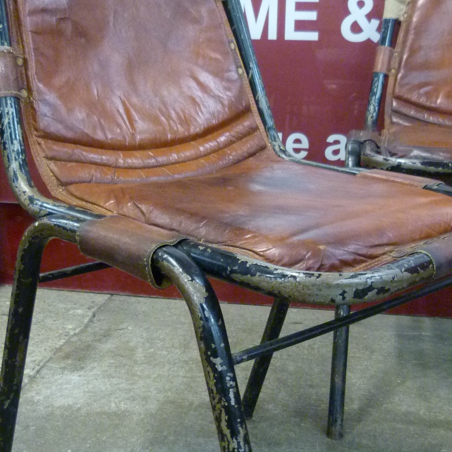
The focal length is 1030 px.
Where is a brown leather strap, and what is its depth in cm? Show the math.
Position in the image: (126, 245)
Endpoints: (78, 230), (168, 280)
Span in the image = √((168 - 78)² + (280 - 230)²) = 103 px
True span ≈ 9.1 cm
Distance = focal length × true span / span in the image = 1030 × 9.1 / 103 = 91.0 cm
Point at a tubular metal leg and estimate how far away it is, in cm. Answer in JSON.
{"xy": [12, 375], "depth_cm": 111.5}
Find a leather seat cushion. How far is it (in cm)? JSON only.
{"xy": [290, 212], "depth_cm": 95.7}
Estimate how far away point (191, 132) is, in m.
1.22
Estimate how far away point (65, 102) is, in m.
1.12
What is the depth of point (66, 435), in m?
1.45
